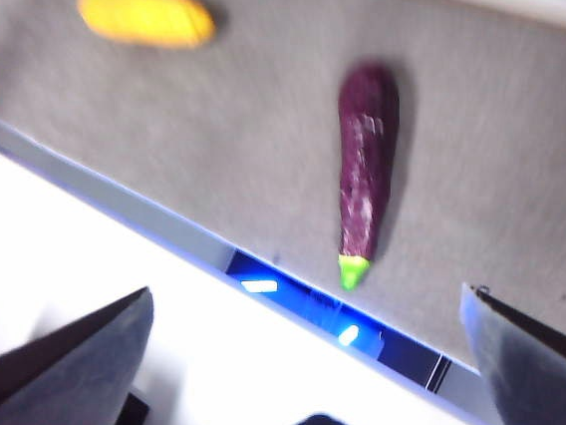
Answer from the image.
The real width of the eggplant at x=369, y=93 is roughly 3.6 cm.
